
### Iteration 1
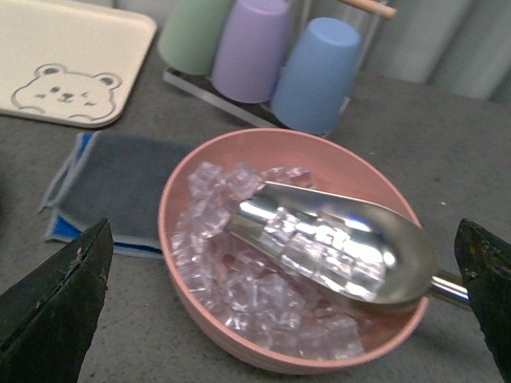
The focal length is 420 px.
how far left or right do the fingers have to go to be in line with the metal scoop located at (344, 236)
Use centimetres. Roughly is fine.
7 cm to the right.


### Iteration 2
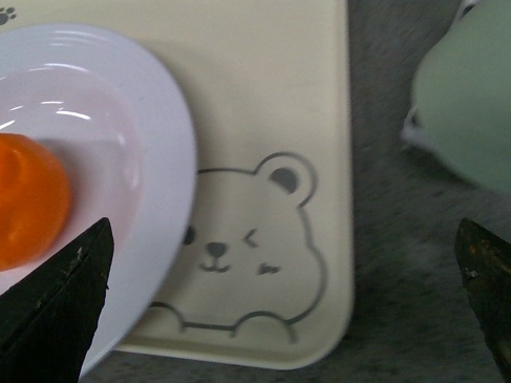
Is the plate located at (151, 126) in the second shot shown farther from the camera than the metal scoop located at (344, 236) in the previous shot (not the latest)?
Nope.

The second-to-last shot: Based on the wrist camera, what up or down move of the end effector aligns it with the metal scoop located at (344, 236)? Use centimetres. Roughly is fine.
15 cm down.

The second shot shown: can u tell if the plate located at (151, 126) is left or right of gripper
Left.

